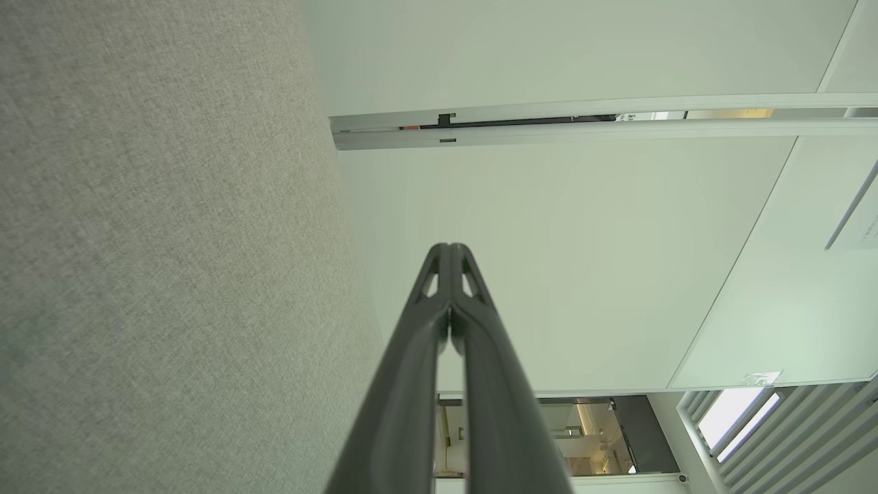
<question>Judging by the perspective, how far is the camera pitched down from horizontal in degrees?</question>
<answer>Roughly 7 deg.</answer>
